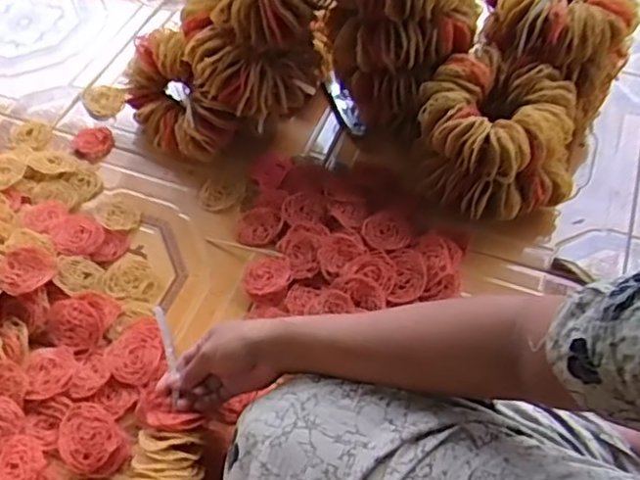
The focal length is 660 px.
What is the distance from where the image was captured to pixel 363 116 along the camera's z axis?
884 mm

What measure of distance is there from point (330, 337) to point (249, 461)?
12.7cm

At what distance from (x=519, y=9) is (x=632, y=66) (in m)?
0.30

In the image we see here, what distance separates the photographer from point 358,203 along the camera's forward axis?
0.82 meters

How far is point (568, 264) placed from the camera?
0.77 m

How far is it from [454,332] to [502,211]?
30.2 cm

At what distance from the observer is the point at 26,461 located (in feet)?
2.16

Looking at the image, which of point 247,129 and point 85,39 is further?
point 85,39

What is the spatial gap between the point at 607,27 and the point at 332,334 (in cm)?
49.9

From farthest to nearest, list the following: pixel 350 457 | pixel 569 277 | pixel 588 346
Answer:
pixel 569 277, pixel 350 457, pixel 588 346

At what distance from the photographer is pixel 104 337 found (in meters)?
0.75

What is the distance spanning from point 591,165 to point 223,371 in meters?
0.56

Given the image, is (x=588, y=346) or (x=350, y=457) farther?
(x=350, y=457)

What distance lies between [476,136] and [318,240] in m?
0.21

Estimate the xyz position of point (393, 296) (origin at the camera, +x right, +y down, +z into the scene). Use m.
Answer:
(0.084, 0.064, 0.744)

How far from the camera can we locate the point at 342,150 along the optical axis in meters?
0.90

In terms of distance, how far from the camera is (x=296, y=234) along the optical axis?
2.597 feet

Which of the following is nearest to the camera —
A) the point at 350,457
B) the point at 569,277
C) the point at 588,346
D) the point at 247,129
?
the point at 588,346

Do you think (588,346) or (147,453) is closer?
(588,346)

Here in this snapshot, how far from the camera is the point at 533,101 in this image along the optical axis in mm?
762

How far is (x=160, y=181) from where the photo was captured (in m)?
0.89

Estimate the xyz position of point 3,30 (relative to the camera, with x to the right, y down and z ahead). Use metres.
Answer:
(-0.536, -0.353, 1.109)

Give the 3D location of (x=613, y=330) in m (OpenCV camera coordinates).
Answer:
(0.172, 0.053, 0.385)
